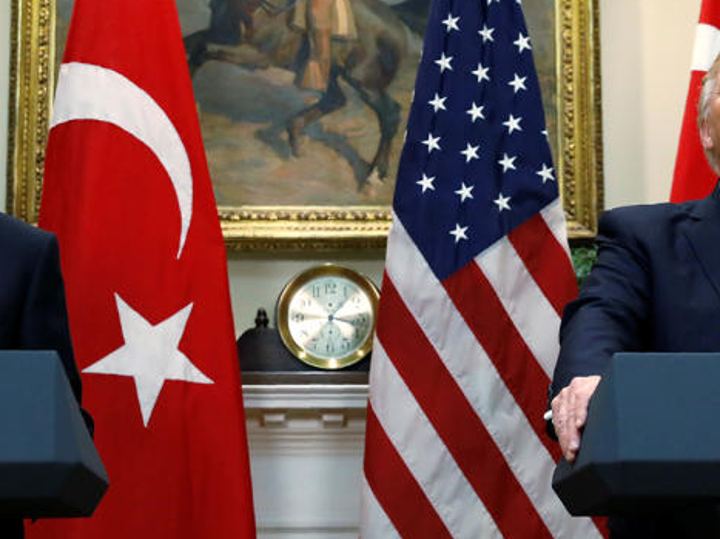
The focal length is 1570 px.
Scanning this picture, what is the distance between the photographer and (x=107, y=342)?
12.6 ft

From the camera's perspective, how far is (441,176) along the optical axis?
162 inches

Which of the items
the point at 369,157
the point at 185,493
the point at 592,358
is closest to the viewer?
the point at 592,358

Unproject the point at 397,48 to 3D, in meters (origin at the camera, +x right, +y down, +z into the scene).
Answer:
(0.11, -0.68, 4.82)

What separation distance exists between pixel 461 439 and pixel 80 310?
1.00 m

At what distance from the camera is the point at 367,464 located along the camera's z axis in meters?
3.98

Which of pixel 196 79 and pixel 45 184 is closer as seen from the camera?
pixel 45 184

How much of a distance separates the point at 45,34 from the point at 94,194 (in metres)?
0.98

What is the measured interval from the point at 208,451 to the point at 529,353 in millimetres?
850

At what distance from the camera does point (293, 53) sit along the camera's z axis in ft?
15.8

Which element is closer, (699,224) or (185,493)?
(699,224)

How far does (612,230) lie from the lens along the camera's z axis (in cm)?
254

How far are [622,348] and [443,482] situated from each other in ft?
5.54

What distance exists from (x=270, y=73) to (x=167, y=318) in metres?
1.16

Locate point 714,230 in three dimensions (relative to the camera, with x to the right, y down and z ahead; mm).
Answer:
(562, -62, 2471)

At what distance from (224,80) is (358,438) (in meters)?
1.19

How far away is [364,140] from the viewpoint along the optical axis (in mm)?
4769

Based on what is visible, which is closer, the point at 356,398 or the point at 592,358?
the point at 592,358

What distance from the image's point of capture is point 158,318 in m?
3.91

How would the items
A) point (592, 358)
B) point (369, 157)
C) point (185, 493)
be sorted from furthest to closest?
point (369, 157) → point (185, 493) → point (592, 358)

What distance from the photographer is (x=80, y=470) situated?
75.6 inches

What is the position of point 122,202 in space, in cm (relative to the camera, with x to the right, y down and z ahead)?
(-60, -17, 397)

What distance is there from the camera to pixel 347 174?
15.6 ft
